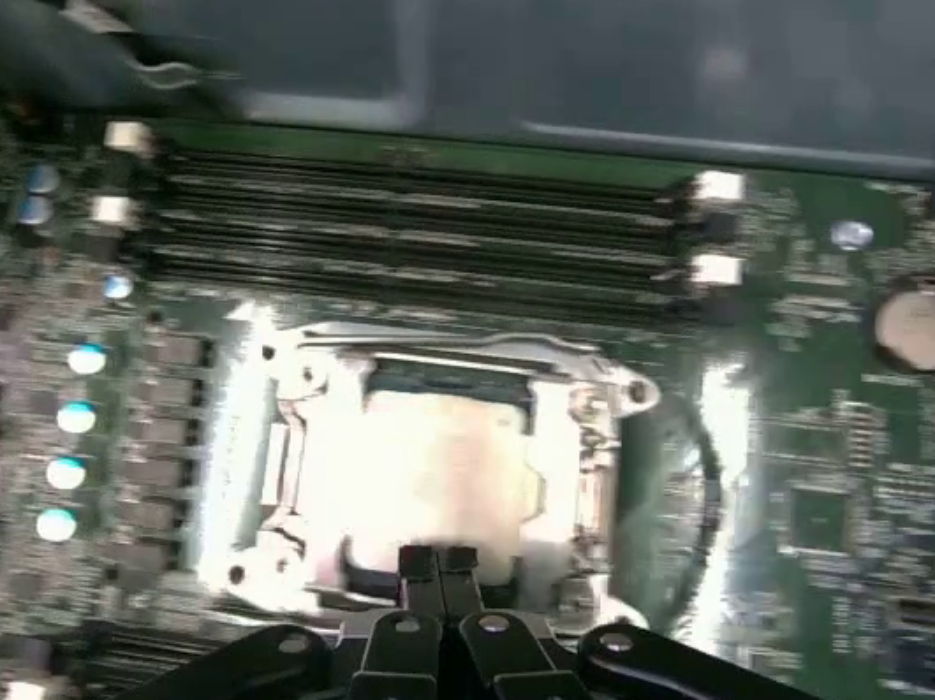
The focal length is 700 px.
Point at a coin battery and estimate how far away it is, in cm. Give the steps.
Pixel: (916, 319)
Edges: (916, 289), (916, 370)
Size in pixels = 370 - 289 = 81 px
Actual size ≈ 2.0 cm
Depth = focal length × actual size / size in pixels = 700 × 2.0 / 81 = 17.3 cm
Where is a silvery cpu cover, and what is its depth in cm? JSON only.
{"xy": [590, 428], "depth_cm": 16.8}
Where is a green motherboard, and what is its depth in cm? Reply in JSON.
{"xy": [837, 461], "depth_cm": 16.9}
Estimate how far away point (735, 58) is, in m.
0.141
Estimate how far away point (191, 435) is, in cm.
17.6
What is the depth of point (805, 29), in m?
0.129
